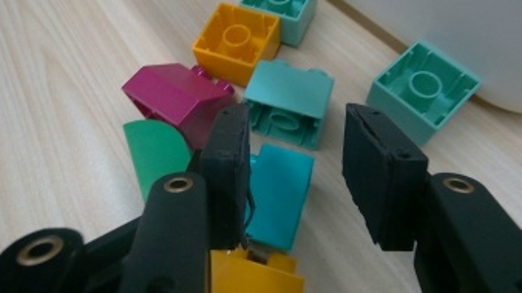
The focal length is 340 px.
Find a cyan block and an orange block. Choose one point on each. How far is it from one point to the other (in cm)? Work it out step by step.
Cyan block: at (281, 165), depth: about 11.4 cm
Orange block: at (238, 40), depth: about 16.2 cm
Offset in the image plane: about 5.5 cm
Depth offset = 16.2 - 11.4 = 4.8 cm
Straight-line distance = sqrt(offset in the image plane^2 + depth offset^2) = sqrt(5.5^2 + 4.8^2) = 7.3 cm
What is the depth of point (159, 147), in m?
0.120
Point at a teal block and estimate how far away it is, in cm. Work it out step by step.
Position in the image: (288, 93)
Edge pixels: (246, 91), (324, 112)
Apparent span = sqrt((324 - 246)^2 + (112 - 91)^2) = 81 px
Physical span: about 3.0 cm
Depth = focal length * physical span / apparent span = 340 * 3.0 / 81 = 12.6 cm
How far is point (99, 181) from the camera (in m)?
0.148
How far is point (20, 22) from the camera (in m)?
0.200
